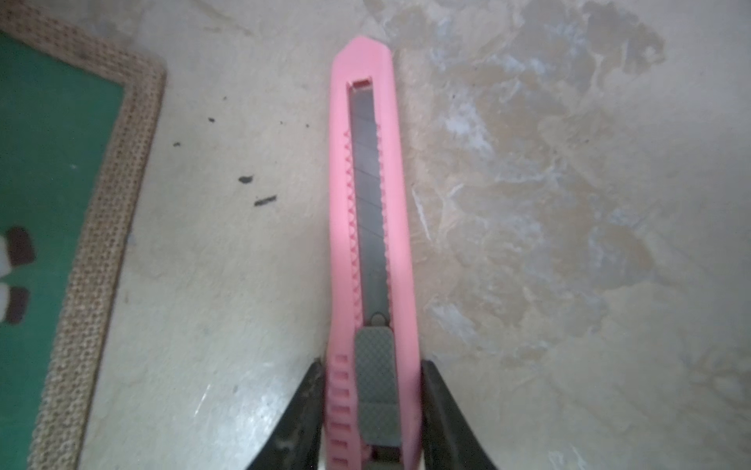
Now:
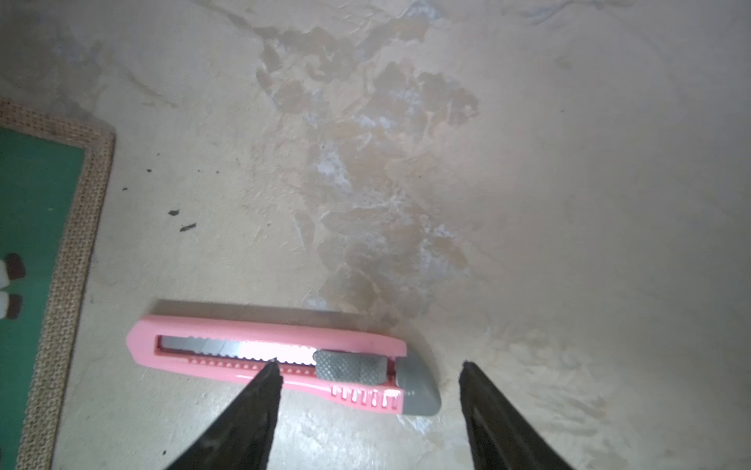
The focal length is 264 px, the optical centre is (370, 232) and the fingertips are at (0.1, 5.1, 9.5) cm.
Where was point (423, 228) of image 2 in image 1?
[591, 213]
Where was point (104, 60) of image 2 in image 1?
out of view
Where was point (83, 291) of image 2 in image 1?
[115, 286]
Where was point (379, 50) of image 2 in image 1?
out of view
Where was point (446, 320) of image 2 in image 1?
[627, 342]
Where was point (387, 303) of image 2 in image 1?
[544, 315]
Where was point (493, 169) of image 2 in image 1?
[686, 134]
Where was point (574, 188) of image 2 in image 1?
out of view
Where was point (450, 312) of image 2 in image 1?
[632, 330]
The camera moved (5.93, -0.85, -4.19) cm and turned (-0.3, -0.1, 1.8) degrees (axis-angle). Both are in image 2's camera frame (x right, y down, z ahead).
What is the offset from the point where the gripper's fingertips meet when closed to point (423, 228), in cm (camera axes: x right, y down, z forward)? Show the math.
Match in image 1: (591, 213)
Lens distortion: small
Corrected for the turn = (591, 213) rotated by (0.3, 0.1, -1.8) degrees = (591, 205)
Disparity in x = 591 - 423 = 168 px
Pixels from centre = 591 - 370 = 221 px
Depth = (focal length * move right - pixels from centre * move ahead) / disparity = (264 * 5.93 - 221 * (-4.19)) / 168 = (1565.52 - (-925.99)) / 168 = 2491.51 / 168 = 14.8 cm
Right of the camera = (x - centre x) * depth / focal length = (423 - 370) * 14.8 / 264 = 3.0 cm
Down from the camera = (y - centre y) * depth / focal length = (228 - 232) * 14.8 / 264 = -0.2 cm
From the fingertips = (right, down, depth) - fingertips = (3.0, -0.2, 14.8) - (0.1, 5.1, 9.5) = (2.9, -5.3, 5.3) cm
Between the fingers? no
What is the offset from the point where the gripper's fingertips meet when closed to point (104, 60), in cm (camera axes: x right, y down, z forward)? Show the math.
Match in image 1: out of view, so can't triangulate
Depth: about 15.2 cm
Right of the camera: about -15.4 cm
Down from the camera: about -9.3 cm
From the fingertips = (right, down, depth) - fingertips = (-15.4, -9.3, 15.2) - (0.1, 5.1, 9.5) = (-15.5, -14.4, 5.7) cm
Between the fingers? no
